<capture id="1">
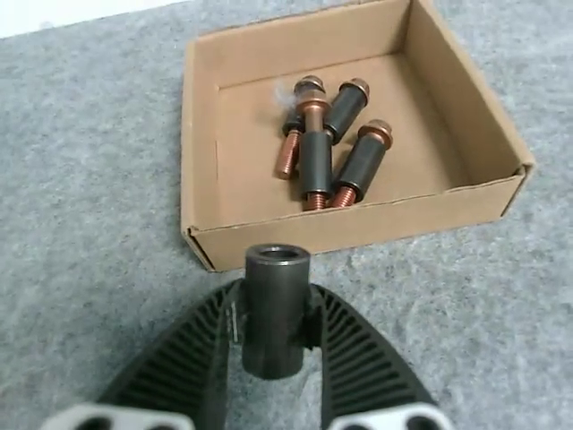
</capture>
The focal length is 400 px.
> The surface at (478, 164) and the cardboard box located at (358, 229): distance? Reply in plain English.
The distance is about 7.9 centimetres.
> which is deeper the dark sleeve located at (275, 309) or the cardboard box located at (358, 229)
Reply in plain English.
The cardboard box is further.
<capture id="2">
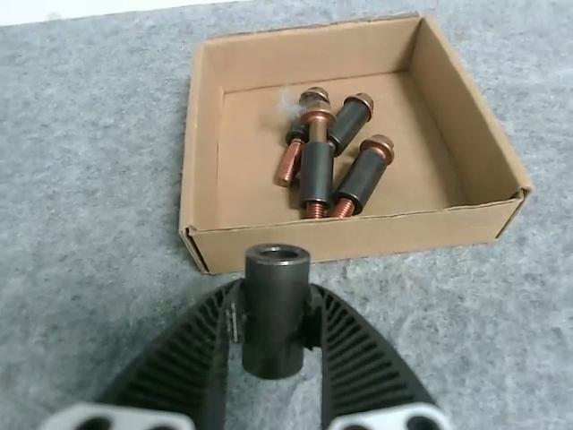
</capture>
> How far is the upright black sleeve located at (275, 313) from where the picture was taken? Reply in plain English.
Roughly 11.9 centimetres.
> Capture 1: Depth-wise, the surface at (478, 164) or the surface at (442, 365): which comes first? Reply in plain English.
Should be the surface at (442, 365).
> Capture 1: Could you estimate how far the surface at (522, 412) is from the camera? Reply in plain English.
Roughly 15.6 centimetres from the viewpoint.
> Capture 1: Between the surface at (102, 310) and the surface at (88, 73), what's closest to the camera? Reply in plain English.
The surface at (102, 310) is closer to the camera.
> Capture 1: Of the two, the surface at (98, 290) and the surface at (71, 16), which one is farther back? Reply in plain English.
The more distant is the surface at (71, 16).
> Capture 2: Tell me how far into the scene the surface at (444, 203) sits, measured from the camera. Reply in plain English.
Approximately 22.8 centimetres.
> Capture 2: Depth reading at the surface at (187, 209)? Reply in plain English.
Close to 18.1 centimetres.
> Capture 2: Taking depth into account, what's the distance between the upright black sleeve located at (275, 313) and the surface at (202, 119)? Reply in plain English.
My estimate is 14.8 centimetres.
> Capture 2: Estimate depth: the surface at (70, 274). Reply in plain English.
Close to 21.2 centimetres.
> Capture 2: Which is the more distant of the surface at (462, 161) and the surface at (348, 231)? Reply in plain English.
My answer is the surface at (462, 161).
